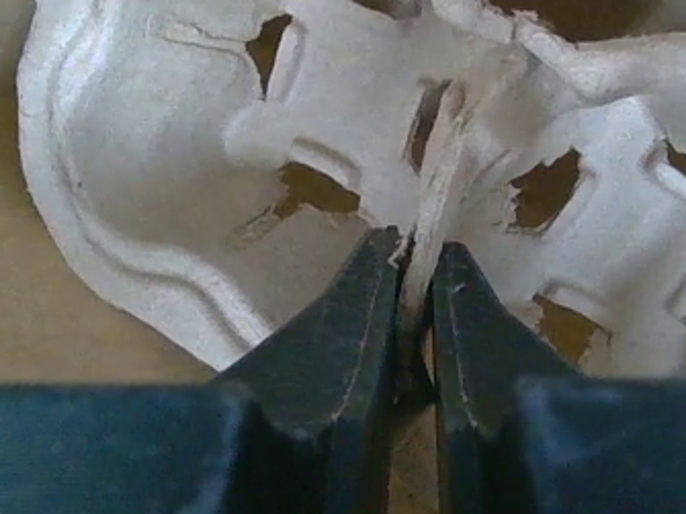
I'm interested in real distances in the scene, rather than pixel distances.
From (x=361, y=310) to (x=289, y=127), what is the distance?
96 millimetres

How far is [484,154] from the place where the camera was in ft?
0.432

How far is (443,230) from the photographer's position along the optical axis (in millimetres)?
128

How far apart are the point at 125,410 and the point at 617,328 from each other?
14.9 centimetres

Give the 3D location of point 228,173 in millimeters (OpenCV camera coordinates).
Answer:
(-27, -20, 191)

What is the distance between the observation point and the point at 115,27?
0.558 feet

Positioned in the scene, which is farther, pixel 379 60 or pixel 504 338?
pixel 379 60

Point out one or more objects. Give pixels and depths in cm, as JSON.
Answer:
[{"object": "carrier", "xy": [242, 125], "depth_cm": 19.3}]

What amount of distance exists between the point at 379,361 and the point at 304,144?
0.370ft

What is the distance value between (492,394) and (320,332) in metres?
0.027

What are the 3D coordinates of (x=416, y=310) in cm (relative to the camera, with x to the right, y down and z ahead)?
(1.1, 0.8, 12.3)

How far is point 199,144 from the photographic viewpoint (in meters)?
0.189

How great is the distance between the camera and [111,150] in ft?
0.579

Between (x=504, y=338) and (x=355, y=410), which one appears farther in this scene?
(x=504, y=338)

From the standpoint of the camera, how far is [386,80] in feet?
0.607

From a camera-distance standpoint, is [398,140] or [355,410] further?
[398,140]

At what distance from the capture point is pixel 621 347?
0.555ft

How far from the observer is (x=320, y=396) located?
0.260 ft
